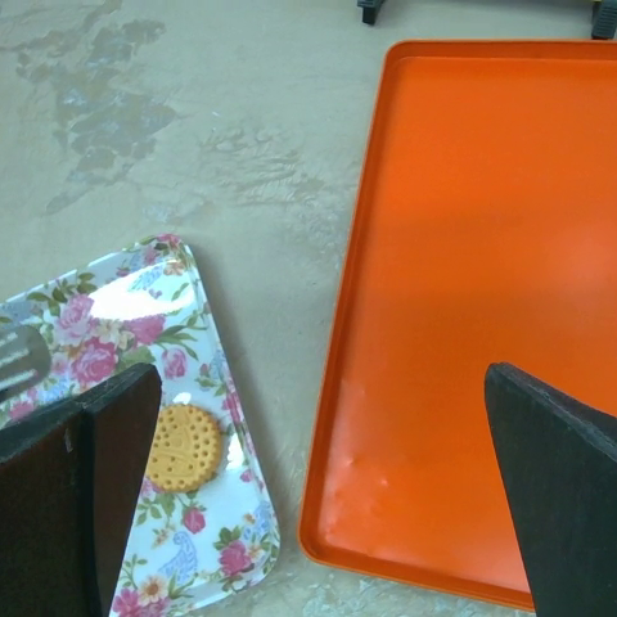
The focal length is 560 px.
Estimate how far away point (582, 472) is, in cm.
9.4
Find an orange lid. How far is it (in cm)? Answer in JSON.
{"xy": [541, 256], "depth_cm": 31.5}
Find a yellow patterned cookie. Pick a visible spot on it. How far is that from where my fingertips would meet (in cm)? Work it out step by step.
Where the fingertips would meet: at (320, 374), depth ≈ 15.0 cm
Yellow patterned cookie: at (185, 453), depth ≈ 30.4 cm
Forward = object depth - fingertip depth = 30.4 - 15.0 = 15.4 cm
Right of the fingertips ≈ -7.5 cm
Down from the fingertips ≈ 5.9 cm
Straight-line distance = √(forward² + right² + down²) = √(15.4² + (-7.5)² + 5.9²) = 18.1 cm
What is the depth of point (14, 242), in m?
0.388
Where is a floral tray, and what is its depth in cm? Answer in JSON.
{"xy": [121, 314], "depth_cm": 35.1}
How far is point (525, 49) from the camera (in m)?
0.351
